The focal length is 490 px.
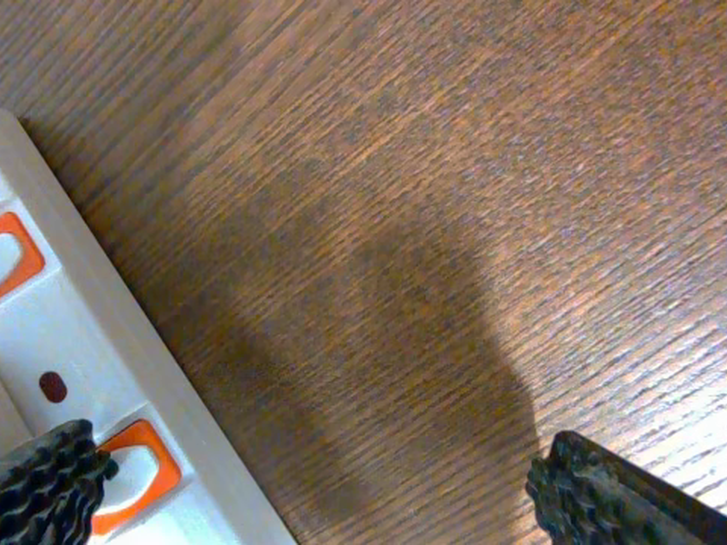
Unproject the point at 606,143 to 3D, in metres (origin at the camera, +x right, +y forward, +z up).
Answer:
(0.048, 0.102, 0.026)

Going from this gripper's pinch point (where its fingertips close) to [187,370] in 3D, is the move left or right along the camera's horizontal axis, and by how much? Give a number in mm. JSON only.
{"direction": "left", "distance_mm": 36}

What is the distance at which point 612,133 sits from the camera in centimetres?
10.2

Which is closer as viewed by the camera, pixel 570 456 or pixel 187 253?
pixel 570 456

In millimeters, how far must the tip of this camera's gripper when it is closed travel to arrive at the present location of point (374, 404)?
21

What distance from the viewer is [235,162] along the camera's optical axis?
0.115m

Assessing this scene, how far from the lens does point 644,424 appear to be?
104 millimetres

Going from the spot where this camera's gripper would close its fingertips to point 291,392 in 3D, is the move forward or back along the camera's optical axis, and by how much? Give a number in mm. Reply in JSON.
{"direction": "forward", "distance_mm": 21}

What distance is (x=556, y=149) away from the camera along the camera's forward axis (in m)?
0.103

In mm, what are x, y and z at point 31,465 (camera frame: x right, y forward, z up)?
(-51, 71, -30)

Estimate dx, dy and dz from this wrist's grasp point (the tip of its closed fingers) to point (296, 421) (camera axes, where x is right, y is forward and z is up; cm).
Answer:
(-0.8, 2.1, -0.1)

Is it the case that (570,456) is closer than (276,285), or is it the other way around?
(570,456)

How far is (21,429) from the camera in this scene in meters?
0.091

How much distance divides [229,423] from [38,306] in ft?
0.166

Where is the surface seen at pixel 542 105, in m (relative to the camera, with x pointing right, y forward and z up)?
(0.036, 0.103, 0.034)

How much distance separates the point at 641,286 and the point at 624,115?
3.4 cm

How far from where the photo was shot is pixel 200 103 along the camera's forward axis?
0.115 m

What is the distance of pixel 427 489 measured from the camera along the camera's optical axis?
112 mm

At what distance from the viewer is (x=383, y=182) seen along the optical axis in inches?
4.31

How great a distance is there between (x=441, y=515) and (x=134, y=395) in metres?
0.072

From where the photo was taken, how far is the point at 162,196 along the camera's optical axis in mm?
118

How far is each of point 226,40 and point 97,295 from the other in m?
0.066

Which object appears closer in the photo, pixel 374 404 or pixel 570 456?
pixel 570 456

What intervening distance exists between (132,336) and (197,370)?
0.020 metres

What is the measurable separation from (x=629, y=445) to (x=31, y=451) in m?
0.111
